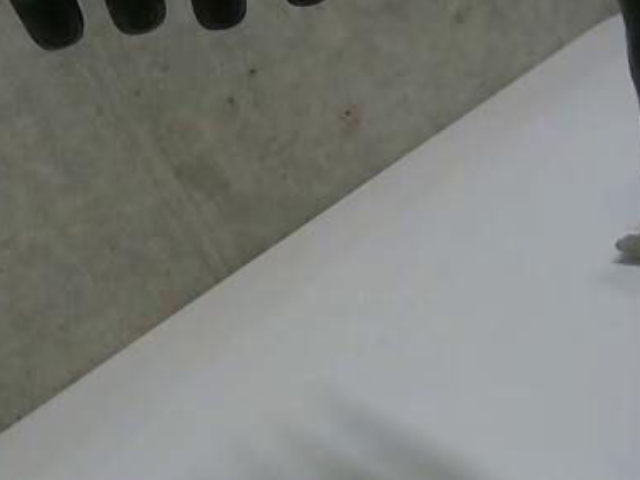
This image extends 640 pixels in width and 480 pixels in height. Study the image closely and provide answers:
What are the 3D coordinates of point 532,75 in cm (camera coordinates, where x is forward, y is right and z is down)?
(79.9, 26.4, -20.4)

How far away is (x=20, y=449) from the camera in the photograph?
0.53 meters

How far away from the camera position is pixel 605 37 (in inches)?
31.06

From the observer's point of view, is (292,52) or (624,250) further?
(292,52)

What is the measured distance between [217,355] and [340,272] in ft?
0.37

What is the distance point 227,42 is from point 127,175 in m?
0.17

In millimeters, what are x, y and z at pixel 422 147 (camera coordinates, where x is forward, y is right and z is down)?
(756, 120, -108)

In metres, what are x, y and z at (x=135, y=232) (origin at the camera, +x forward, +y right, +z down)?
(0.639, -0.178, -0.008)

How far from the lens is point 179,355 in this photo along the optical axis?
0.54 meters

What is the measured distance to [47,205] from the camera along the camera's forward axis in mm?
603

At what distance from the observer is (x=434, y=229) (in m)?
0.49

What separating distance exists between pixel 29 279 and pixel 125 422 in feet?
0.67

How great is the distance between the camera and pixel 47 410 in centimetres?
58.5

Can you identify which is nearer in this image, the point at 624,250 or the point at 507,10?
the point at 624,250

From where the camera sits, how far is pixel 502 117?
695 mm

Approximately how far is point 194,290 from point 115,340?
0.290 ft

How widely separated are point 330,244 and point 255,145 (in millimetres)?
157

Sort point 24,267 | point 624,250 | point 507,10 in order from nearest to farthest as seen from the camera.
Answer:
point 624,250 → point 24,267 → point 507,10

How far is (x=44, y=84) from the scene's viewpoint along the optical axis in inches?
23.46

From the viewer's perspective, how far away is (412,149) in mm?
769

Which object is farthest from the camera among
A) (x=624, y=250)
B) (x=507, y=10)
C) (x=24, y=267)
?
(x=507, y=10)

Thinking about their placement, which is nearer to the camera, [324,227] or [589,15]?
[324,227]

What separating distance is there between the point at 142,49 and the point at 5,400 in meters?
0.35
